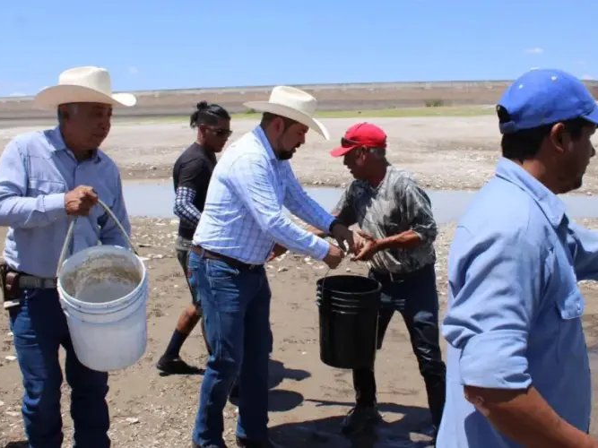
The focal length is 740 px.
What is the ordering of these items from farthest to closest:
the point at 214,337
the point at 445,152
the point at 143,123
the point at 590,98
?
the point at 143,123
the point at 445,152
the point at 214,337
the point at 590,98

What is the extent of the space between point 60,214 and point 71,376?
0.87 meters

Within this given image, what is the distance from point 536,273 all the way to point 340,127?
30.8 metres

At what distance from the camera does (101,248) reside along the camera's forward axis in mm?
3585

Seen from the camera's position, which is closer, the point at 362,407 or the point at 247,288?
the point at 247,288

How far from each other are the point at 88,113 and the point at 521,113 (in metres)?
2.40

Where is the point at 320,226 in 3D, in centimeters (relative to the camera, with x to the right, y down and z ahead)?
(14, 1, 479)

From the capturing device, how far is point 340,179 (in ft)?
58.1

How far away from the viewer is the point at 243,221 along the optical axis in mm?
4150

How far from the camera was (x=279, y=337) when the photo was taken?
6.85 metres

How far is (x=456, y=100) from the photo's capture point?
77.4m

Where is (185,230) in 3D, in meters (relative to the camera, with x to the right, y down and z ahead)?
(-0.87, 0.05, 5.68)

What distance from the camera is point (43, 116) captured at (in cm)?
6527

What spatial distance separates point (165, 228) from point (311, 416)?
6.82m

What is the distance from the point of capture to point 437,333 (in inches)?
182

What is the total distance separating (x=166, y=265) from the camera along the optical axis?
30.5 feet

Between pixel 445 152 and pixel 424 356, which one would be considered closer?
pixel 424 356

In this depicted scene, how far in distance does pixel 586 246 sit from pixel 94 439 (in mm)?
2750

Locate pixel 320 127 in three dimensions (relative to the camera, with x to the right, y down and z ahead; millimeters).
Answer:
(129, -575, 4405)

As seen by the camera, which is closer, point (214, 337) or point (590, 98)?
point (590, 98)

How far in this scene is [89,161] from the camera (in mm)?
3805

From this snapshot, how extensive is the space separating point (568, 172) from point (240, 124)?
34807 mm

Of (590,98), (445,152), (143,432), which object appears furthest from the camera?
(445,152)
